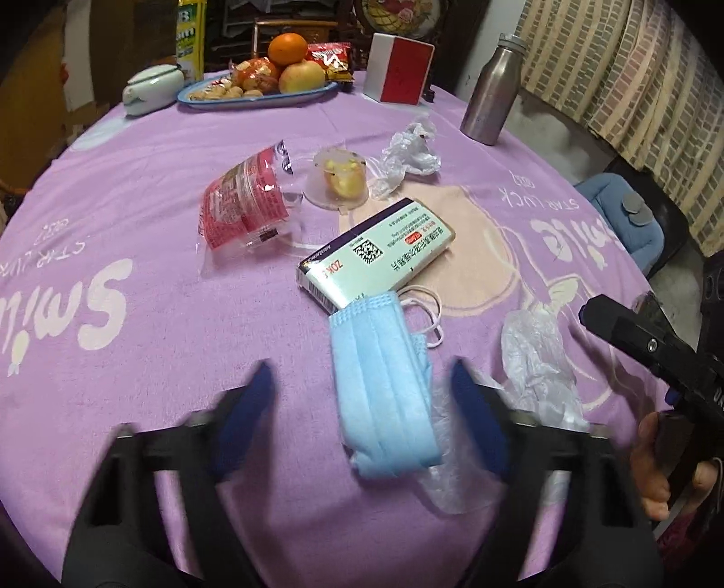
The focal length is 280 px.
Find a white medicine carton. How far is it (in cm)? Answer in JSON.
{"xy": [379, 253], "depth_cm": 16.1}
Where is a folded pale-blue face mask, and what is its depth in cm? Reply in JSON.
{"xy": [384, 389], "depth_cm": 9.2}
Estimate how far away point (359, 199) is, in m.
0.223
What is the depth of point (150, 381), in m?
0.109
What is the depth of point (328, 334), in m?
0.148
